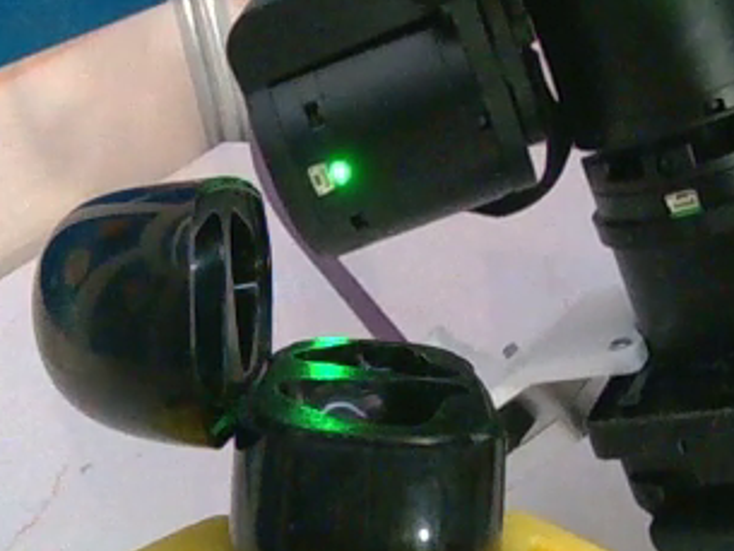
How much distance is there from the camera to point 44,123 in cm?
71.7

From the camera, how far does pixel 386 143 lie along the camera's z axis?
0.705 feet

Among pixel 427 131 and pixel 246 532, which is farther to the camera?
pixel 427 131

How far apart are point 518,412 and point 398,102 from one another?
0.345ft

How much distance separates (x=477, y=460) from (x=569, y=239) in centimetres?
50.3

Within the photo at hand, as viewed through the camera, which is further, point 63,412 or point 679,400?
point 63,412

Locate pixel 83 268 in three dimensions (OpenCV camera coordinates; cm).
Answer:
(-2.1, -0.1, 7.0)

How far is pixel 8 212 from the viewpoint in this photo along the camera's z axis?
2.278 ft

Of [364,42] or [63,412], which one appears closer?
[364,42]

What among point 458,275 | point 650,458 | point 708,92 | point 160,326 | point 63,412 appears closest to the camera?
point 160,326

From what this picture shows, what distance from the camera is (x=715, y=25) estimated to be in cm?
20.3

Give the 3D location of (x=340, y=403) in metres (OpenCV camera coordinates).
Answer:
(-0.002, 0.010, 0.077)

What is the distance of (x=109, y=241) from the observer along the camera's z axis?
70mm

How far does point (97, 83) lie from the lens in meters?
0.760

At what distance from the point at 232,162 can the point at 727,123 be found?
61.2 centimetres

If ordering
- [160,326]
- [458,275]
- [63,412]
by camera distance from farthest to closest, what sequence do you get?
1. [458,275]
2. [63,412]
3. [160,326]

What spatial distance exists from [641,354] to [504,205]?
51 millimetres

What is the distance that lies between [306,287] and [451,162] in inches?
13.74

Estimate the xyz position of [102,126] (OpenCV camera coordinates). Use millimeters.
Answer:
(-218, -123, 769)

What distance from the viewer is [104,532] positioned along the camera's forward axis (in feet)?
1.279

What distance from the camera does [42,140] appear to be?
716mm

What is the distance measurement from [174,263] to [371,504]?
21 millimetres

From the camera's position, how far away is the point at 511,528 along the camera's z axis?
0.277ft
